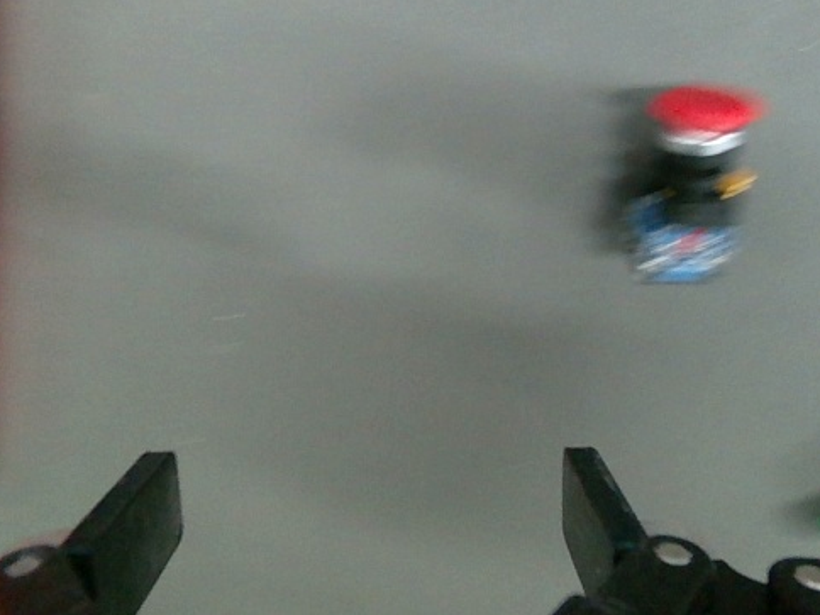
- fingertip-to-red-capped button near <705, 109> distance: 19.5 cm
